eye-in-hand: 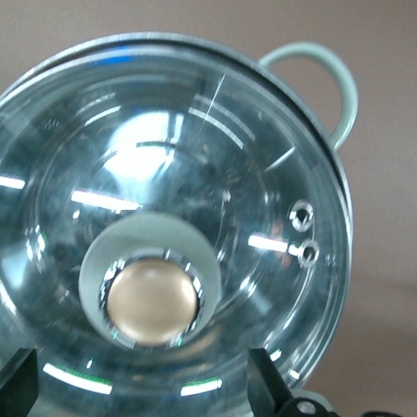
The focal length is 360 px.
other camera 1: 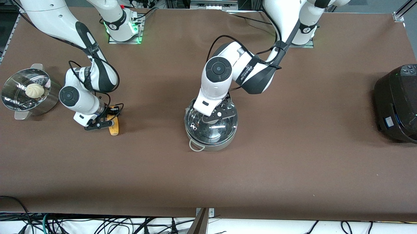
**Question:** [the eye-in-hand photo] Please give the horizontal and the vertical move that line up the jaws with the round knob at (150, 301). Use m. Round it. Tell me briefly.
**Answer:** Approximately 0.00 m right and 0.03 m up.

